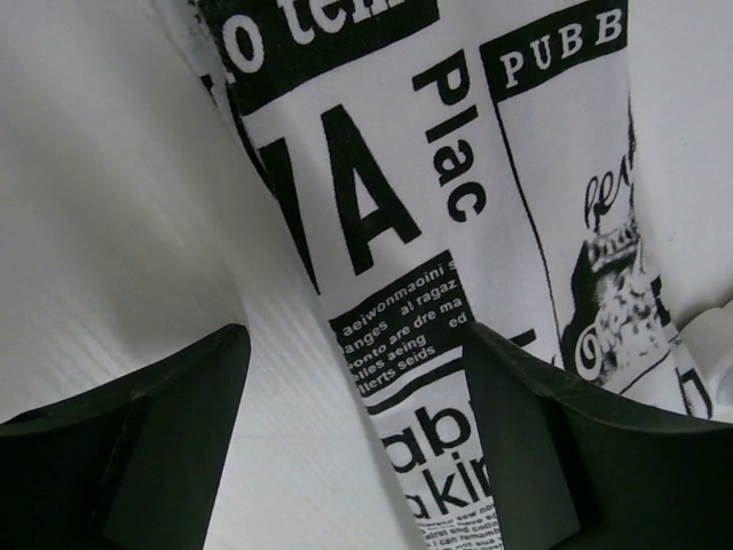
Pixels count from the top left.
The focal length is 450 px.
Prompt: Judging by depth only, is the surface at (339, 386) nearer to the viewer than the surface at (378, 237)? Return a boolean.
Response: False

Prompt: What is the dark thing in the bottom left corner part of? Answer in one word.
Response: Gripper

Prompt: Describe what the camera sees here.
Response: A strip of white cloth-like material printed with black and white lettering and a picture lies across a plain, pale surface. Two dark gripper fingers reach in from the bottom, one overlapping the printed material. Part of a smooth white object shows at the right edge.

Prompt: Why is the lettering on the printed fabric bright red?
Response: The lettering isn't red; the print is all black and white.

Prompt: farther from camera: the surface at (220, 339) or the surface at (257, 469)?
Response: surface at (257, 469)

Prompt: distance from the point at (459, 229) to the surface at (220, 339) in millimeters? Digits only.
Response: 88

